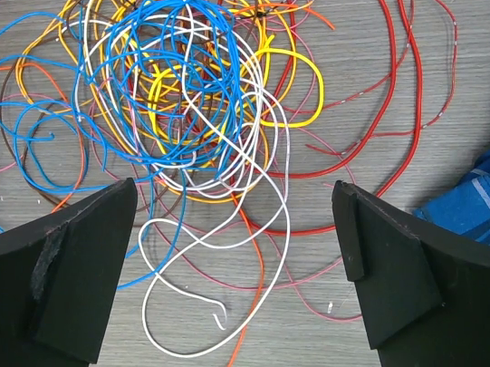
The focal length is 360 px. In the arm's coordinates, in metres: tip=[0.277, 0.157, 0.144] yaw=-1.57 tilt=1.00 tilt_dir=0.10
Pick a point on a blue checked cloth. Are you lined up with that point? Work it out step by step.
Blue checked cloth: at (486, 208)
Spot straight below the gripper: (262, 191)
Error right in the picture ≈ 0.147 m
Error up in the picture ≈ -0.010 m
Picture right, in the arm's axes = (cos(yaw), sin(yaw)) = (cos(-1.57), sin(-1.57)) = (0.001, -1.000)
Picture up, in the arm's axes = (-sin(yaw), cos(yaw)) = (1.000, 0.001)
Move = error right × picture right + error up × picture up = 0.147 × (0.001, -1.000) + (-0.010) × (1.000, 0.001) = (-0.010, -0.147) m
New position = tip + move = (0.277, 0.157) + (-0.010, -0.147) = (0.267, 0.010) m
Length of the move = √((-0.010)² + (-0.147)²) = 0.147 m
Lined up (within 0.02 m)? 0.147 ≥ 0.02, so no
